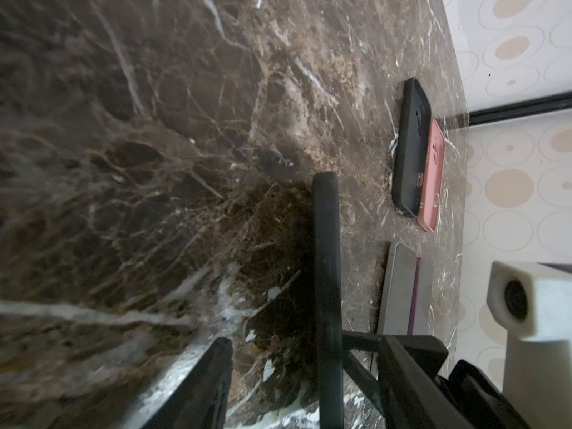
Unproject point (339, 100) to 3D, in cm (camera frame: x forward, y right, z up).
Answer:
(17.8, 4.0, 8.0)

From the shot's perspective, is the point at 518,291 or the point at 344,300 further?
the point at 344,300

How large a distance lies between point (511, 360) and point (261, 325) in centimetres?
13.5

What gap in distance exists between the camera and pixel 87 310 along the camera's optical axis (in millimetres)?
79

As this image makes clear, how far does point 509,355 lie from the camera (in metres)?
0.122

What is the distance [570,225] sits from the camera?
52.8cm

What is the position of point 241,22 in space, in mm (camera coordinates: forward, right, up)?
(117, -21, 86)

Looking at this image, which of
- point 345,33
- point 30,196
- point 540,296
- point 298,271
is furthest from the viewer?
point 345,33

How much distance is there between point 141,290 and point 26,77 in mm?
66

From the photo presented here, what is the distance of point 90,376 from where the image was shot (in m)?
0.080

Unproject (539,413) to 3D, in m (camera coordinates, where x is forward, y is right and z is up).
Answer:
(0.103, 0.118, -0.087)

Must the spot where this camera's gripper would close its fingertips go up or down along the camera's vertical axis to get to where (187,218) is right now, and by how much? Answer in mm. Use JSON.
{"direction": "up", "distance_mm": 50}

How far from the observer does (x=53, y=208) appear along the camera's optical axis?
0.074 metres

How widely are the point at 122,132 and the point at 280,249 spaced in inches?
3.42

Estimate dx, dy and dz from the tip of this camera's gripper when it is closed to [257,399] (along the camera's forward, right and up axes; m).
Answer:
(0.035, -0.021, -0.041)

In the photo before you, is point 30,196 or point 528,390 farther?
point 528,390

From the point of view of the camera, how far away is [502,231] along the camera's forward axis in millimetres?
613

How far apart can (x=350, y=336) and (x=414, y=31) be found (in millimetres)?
350

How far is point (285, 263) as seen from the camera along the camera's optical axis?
0.142 m

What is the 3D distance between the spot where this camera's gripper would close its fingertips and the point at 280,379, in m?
0.062

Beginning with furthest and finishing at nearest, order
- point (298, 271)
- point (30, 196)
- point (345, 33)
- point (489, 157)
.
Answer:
point (489, 157) > point (345, 33) > point (298, 271) > point (30, 196)

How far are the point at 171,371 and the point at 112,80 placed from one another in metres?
0.100

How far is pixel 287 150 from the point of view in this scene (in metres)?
0.141

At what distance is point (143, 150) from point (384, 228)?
218 millimetres

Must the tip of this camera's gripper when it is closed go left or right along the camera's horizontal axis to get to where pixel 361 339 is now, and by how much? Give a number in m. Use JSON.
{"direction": "right", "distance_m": 0.048}

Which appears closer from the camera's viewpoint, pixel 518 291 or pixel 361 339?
pixel 518 291

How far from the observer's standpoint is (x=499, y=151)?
0.654 m
